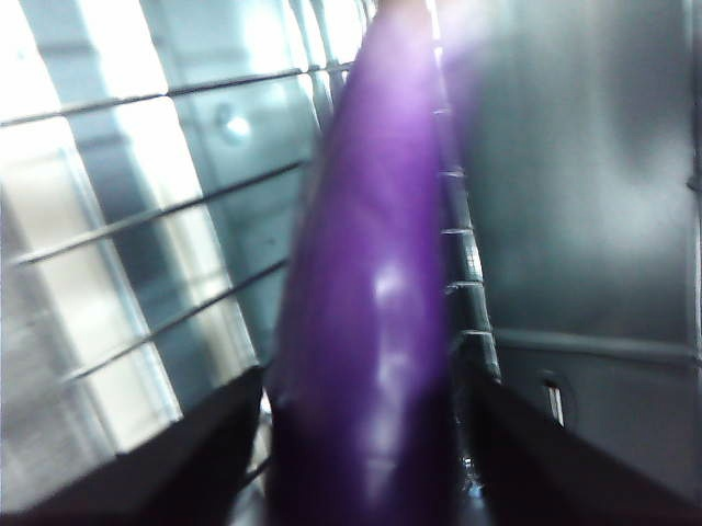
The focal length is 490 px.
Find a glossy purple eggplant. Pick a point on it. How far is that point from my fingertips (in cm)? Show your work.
Where the fingertips would meet: at (363, 380), depth ≈ 12.3 cm
Glossy purple eggplant: at (368, 319), depth ≈ 9.3 cm
Forward = object depth - fingertip depth = 9.3 - 12.3 = -3.0 cm
Right of the fingertips ≈ 0.1 cm
Down from the fingertips ≈ -1.9 cm
Total distance = sqrt(forward^2 + right^2 + down^2) = sqrt((-3.0)^2 + 0.1^2 + (-1.9)^2) = 3.6 cm
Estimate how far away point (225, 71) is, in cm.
20.7
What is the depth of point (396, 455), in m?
0.09
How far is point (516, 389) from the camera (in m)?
0.30
